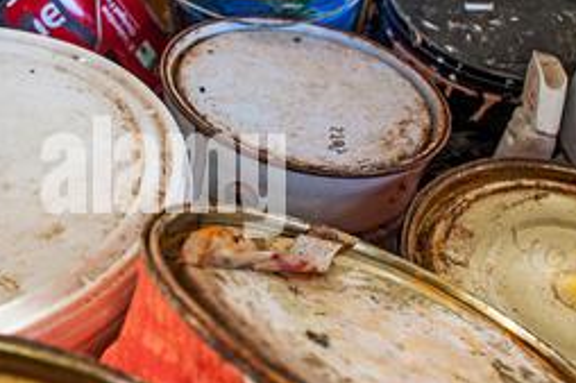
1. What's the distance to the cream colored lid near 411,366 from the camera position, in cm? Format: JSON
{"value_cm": 47.7}
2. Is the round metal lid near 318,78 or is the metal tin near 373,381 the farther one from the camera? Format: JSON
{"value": "round metal lid"}
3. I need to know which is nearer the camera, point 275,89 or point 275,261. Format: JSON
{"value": "point 275,261"}
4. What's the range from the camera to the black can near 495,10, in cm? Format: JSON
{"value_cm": 74.4}
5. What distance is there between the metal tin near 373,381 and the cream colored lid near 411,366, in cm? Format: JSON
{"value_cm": 2.4}
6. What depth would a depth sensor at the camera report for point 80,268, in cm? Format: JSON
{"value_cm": 52.1}
